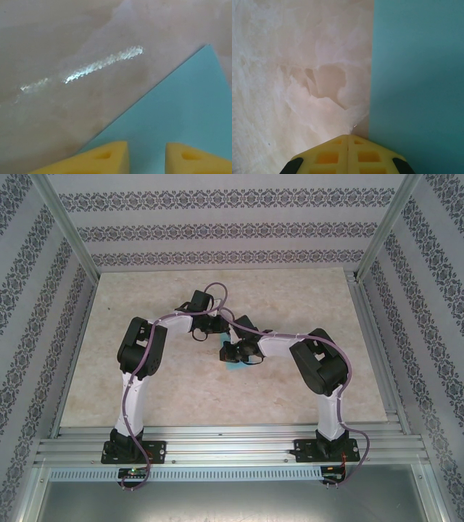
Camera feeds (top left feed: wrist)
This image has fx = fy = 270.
the sheet @ (193, 110) lateral position vs fingertips: Right: 2cm.
the sheet @ (193, 110) depth from viewpoint: 11cm.
